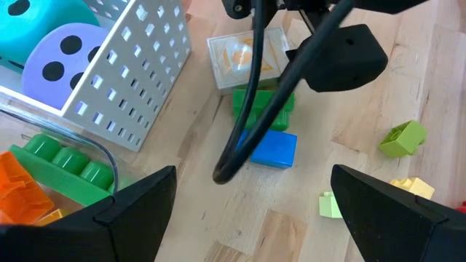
If a tool must reach the green brick @ (406,137) from the side not facing the blue plastic brick @ (275,149), is that right or left, from the camera's view? Answer: right
If the image were rotated a full 360 degrees, which side would the green brick @ (406,137) be on, left or right? Answer: right
Copying the photo's arrangement of the blue plastic brick @ (275,149) and the yellow brick @ (413,185) onto a shelf, which side would the blue plastic brick @ (275,149) occupy, right or left? Answer: left
